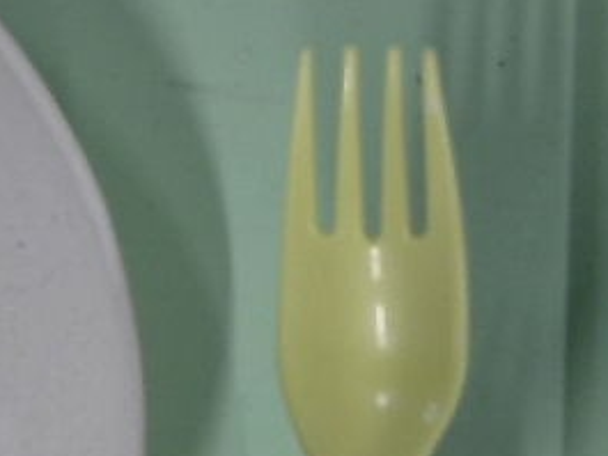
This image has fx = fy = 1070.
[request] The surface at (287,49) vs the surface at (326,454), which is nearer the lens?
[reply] The surface at (326,454)
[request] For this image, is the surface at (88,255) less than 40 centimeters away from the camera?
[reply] Yes
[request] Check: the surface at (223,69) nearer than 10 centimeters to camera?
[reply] No
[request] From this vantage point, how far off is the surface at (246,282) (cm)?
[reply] 19.2 centimeters
